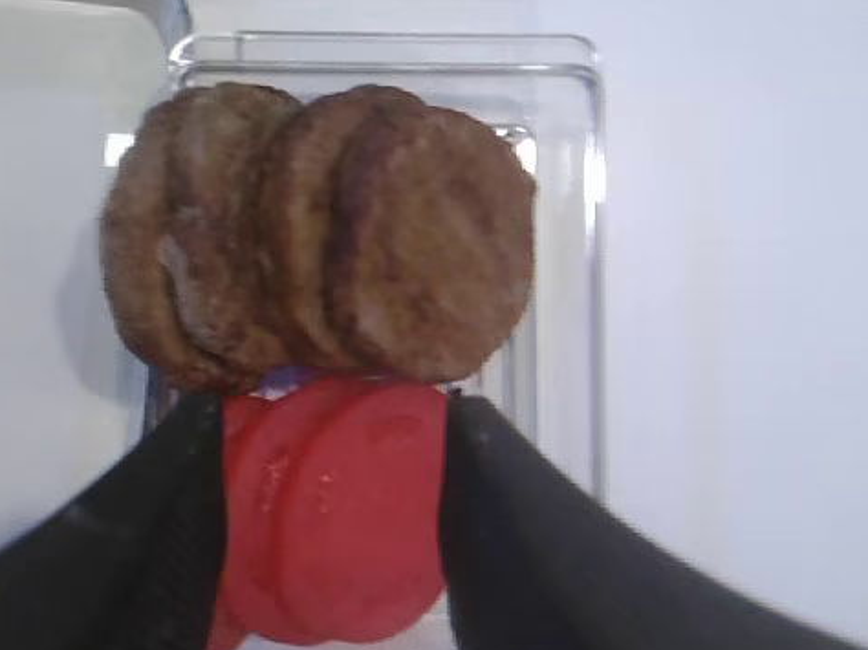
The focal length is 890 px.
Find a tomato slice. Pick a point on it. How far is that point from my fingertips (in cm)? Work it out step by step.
Where the fingertips would meet: at (335, 462), depth ≈ 12.2 cm
Tomato slice: at (359, 574), depth ≈ 27.9 cm
Ahead = object depth - fingertip depth = 27.9 - 12.2 = 15.7 cm
Right of the fingertips ≈ 0.7 cm
Down from the fingertips ≈ 6.6 cm
Straight-line distance = √(ahead² + right² + down²) = √(15.7² + 0.7² + 6.6²) = 17.0 cm
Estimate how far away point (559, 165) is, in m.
0.325
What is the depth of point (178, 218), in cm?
23.3
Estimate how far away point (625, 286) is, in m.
0.326
